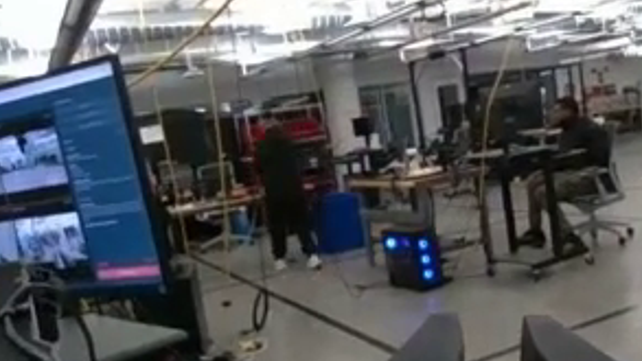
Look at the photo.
What's the as-the-crow-flies distance from point (x=594, y=40) to point (x=178, y=130) in centimeters? Tell me briefly.

Roughly 361 centimeters in a straight line.

What is the depth value of point (x=1, y=114) in centimeters? Tell me briefly.

It's about 143 centimeters away.

Does point (x=601, y=173) fall at a range of less than 1300 centimeters from the camera? Write 1 for yes and 0 for no.

1

Could you estimate how far point (x=178, y=130) is from the camera in centimeters? Tell me briefly.

Approximately 598 centimeters.

From the camera's point of view, is point (x=336, y=344) more than 340 centimeters away? Write 1 for yes and 0 for no.

1

